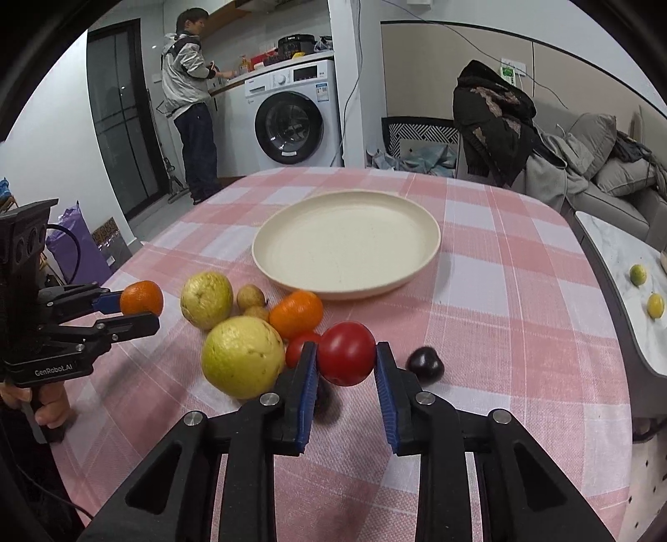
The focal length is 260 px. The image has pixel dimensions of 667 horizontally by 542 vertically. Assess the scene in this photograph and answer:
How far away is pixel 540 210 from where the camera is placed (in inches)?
12.96

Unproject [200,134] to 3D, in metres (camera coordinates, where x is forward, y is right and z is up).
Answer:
(1.352, -1.027, 1.093)

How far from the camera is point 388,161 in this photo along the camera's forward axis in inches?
54.24

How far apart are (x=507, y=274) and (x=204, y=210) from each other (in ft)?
1.633

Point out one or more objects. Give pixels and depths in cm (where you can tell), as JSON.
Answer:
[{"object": "cream plate", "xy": [346, 244], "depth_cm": 27.6}, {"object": "person", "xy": [192, 104], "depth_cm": 119.9}, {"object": "dark plum", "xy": [425, 366], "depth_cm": 14.5}, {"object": "red tomato", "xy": [347, 353], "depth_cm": 10.1}, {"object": "washing machine", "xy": [292, 121], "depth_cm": 143.5}, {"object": "white side table", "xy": [617, 267]}]

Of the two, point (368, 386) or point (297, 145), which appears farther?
point (297, 145)

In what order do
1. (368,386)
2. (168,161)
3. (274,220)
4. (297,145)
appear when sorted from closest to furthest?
(368,386)
(274,220)
(297,145)
(168,161)

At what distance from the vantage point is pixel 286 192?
42.4 cm

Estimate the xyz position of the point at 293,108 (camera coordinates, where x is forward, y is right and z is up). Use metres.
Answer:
(1.307, -0.330, 1.143)

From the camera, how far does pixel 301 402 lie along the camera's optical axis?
0.247ft

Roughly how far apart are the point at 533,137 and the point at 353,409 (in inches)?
48.66

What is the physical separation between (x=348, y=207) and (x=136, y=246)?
167.2 centimetres

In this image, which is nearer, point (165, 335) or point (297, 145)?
point (165, 335)

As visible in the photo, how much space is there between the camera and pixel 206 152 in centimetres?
146.9

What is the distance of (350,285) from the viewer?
229mm

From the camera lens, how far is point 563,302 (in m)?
0.188

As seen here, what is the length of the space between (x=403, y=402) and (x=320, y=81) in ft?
4.828

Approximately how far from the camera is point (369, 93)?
1.139 meters
